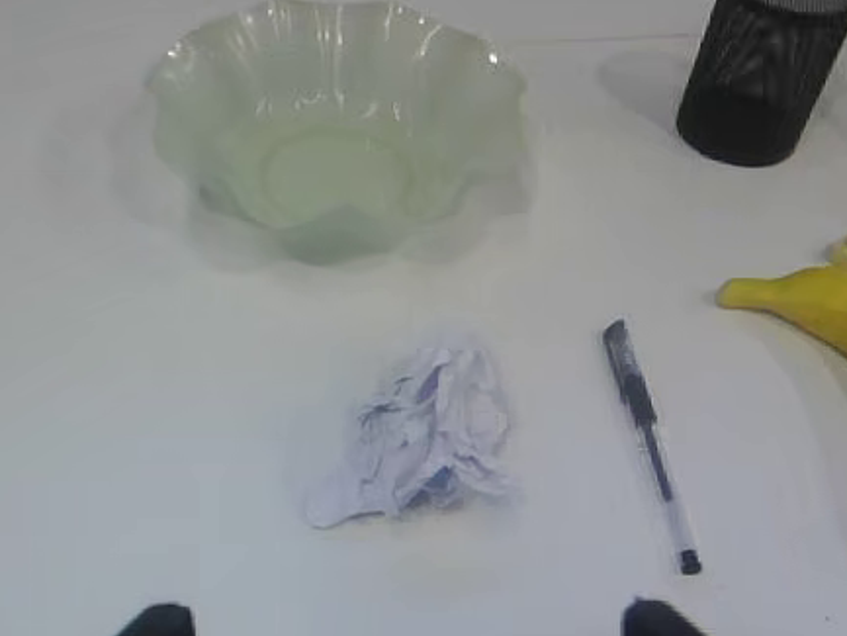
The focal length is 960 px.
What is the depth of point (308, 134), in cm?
60.8
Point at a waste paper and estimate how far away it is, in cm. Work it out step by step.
Pixel: (415, 435)
Edges: (394, 371), (415, 510)
Apparent size = sqrt((415 - 394)^2 + (510 - 371)^2) = 141 px
True size: about 6.8 cm
Depth = focal length * true size / apparent size = 960 * 6.8 / 141 = 46.3 cm
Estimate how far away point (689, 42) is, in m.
0.702
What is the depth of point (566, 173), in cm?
60.2
